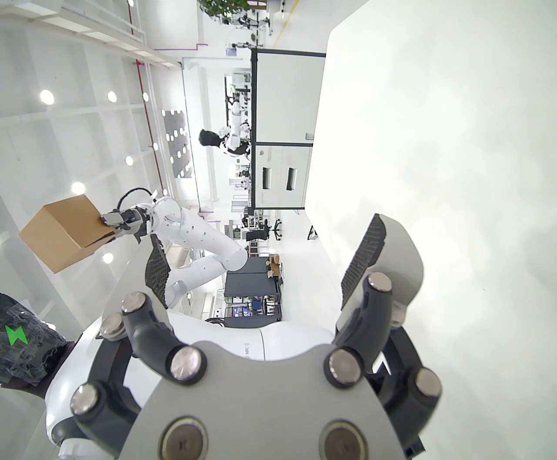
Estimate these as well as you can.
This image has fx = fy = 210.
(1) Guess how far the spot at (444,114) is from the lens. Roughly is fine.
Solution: 24 cm
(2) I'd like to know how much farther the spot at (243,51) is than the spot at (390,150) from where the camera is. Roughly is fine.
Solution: 508 cm
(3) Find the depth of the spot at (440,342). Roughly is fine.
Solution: 24 cm
